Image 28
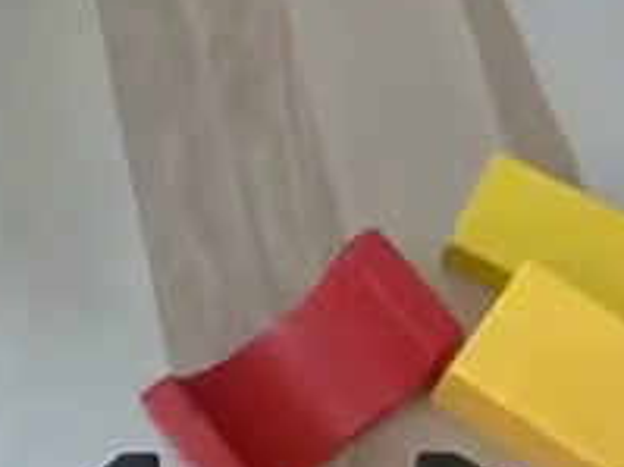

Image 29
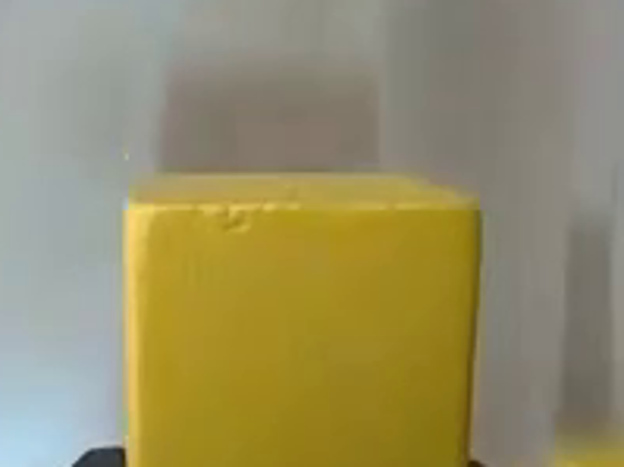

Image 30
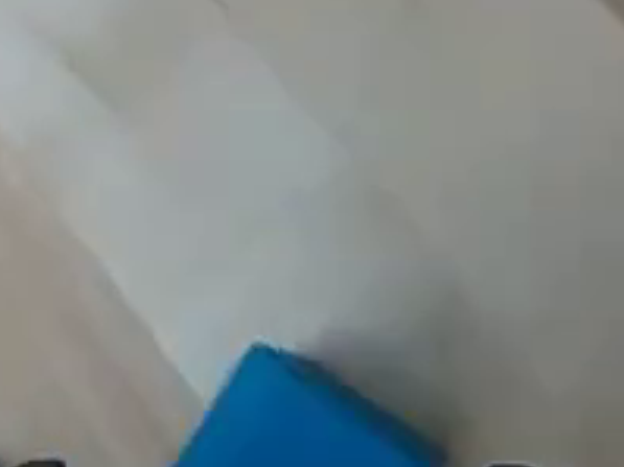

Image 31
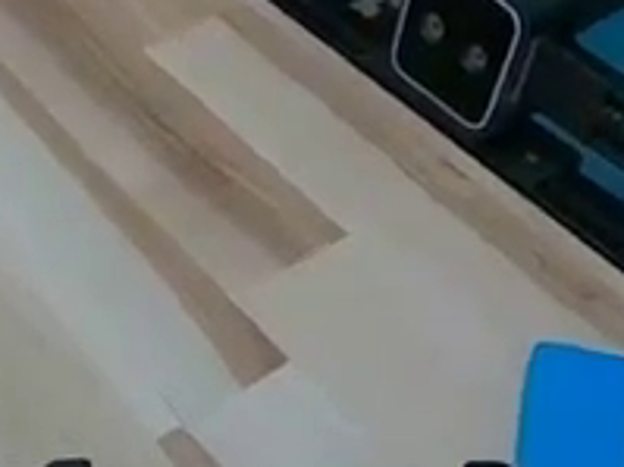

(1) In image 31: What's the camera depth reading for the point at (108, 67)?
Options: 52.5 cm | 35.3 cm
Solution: 35.3 cm
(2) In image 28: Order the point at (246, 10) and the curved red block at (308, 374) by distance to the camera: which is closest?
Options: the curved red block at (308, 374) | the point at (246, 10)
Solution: the curved red block at (308, 374)
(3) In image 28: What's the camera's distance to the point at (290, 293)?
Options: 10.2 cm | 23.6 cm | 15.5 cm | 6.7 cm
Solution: 23.6 cm
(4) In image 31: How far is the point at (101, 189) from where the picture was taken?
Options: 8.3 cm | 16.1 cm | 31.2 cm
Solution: 31.2 cm
